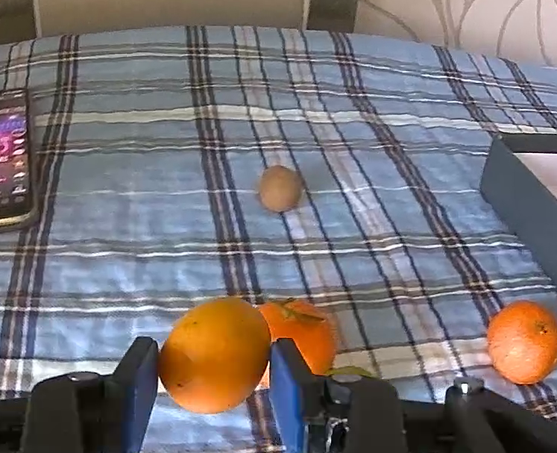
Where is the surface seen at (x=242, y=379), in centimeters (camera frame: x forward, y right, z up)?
(14.4, -0.9, -4.1)

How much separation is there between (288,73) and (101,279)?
0.253 metres

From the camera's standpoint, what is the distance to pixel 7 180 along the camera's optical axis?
0.297 meters

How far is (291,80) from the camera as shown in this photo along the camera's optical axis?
434mm

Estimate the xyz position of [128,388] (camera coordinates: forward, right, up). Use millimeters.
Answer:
(104, -29, -32)

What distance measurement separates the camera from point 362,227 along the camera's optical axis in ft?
1.021

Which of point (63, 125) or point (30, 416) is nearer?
point (30, 416)

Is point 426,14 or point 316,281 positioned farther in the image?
point 426,14

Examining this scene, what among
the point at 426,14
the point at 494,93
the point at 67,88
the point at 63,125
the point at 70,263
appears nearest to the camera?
the point at 70,263

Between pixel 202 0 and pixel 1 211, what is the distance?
34.9 cm

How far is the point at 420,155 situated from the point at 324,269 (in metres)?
0.144

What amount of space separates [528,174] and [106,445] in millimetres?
283

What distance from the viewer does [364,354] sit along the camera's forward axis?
0.242 meters

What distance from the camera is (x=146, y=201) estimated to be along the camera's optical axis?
0.307m

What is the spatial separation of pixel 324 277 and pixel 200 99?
0.190m

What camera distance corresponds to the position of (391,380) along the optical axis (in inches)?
9.16

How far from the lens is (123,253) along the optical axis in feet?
0.895

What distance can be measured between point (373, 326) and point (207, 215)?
109 millimetres

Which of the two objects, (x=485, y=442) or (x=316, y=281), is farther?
(x=316, y=281)

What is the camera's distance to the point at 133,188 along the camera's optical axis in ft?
1.037

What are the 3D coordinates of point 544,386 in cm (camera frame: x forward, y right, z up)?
(23.5, 12.7, -7.5)

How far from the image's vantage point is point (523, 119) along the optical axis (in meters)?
0.460

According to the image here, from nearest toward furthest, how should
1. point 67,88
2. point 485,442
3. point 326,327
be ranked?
point 485,442
point 326,327
point 67,88
